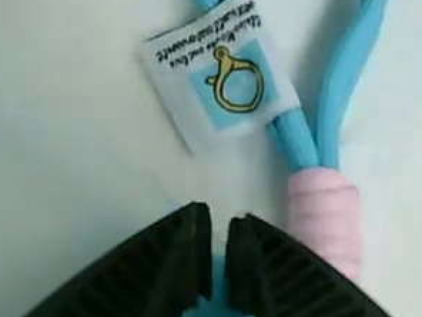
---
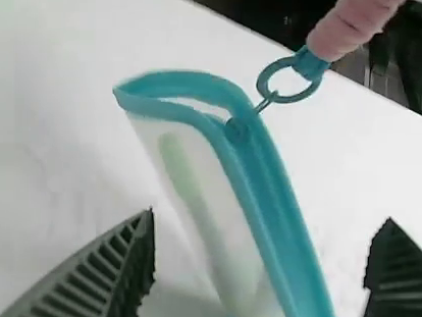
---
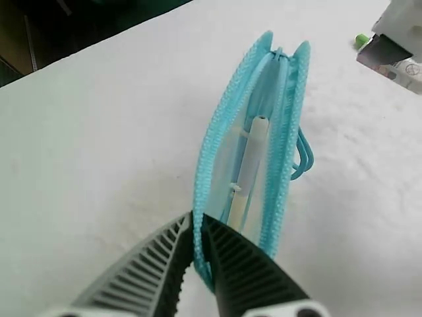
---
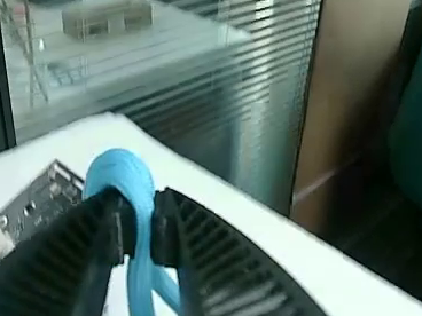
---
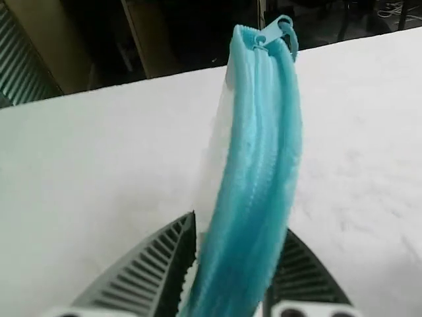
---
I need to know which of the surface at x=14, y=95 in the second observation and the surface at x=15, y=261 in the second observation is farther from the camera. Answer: the surface at x=14, y=95 in the second observation
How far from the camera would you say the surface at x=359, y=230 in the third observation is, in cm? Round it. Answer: 27 cm
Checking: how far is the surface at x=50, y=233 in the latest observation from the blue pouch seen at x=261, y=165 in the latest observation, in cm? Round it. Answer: 26 cm
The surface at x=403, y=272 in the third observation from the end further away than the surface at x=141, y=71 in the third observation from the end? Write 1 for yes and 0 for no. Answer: 0
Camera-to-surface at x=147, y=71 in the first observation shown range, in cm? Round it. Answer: 15 cm
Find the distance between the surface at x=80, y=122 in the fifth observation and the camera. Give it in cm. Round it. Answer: 36 cm
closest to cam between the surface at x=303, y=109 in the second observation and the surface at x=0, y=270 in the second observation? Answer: the surface at x=0, y=270 in the second observation
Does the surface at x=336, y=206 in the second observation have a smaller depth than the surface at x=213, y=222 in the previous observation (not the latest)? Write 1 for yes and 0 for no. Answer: 0
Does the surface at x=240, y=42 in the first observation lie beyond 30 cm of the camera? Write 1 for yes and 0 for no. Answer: 0
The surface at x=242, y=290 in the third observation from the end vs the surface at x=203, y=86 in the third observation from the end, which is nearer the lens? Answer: the surface at x=242, y=290 in the third observation from the end
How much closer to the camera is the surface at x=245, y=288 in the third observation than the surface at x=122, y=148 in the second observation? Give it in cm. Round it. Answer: 29 cm
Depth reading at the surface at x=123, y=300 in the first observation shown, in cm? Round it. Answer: 11 cm
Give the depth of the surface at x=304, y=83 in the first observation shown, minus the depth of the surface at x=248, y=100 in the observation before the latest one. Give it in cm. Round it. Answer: -92 cm
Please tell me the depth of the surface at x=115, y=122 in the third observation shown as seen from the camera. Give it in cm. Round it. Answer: 34 cm
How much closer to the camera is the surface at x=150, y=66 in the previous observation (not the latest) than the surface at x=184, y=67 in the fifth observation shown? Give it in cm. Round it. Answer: 59 cm
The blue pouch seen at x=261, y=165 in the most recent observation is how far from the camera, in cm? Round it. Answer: 9 cm
